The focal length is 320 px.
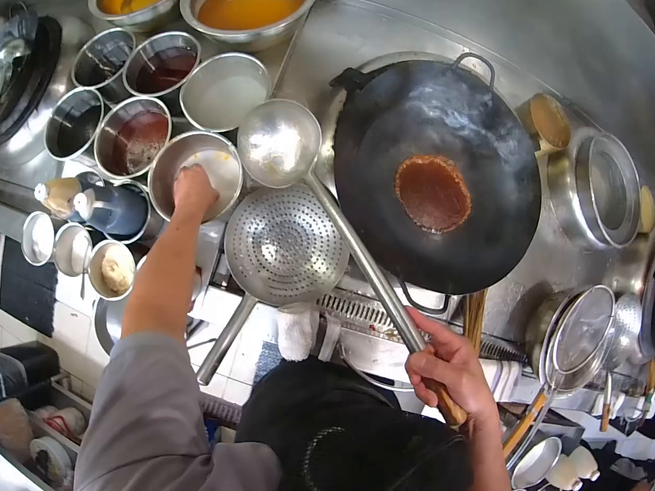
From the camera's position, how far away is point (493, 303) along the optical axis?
2.446 ft

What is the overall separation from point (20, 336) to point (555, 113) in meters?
2.646

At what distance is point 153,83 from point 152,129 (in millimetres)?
1675

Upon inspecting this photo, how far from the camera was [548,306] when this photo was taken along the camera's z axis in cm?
66.8

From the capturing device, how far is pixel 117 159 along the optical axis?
1.836ft

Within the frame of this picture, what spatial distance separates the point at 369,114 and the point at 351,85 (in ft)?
0.281

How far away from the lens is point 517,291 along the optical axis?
74.4cm

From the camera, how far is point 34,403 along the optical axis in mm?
977

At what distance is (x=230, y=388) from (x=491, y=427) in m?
1.349

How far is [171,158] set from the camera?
0.554m

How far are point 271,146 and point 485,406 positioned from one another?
1.593ft

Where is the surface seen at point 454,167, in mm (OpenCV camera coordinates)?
(285, -173, 663)

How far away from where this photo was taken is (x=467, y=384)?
319mm

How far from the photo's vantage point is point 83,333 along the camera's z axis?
1389 mm

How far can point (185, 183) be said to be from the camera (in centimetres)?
51.4

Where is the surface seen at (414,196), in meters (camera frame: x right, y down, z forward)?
(0.182, -0.102, 0.645)

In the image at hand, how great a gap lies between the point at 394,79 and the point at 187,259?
1.621 feet

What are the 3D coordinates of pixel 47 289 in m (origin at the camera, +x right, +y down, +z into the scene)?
(-1.558, 0.232, 1.278)
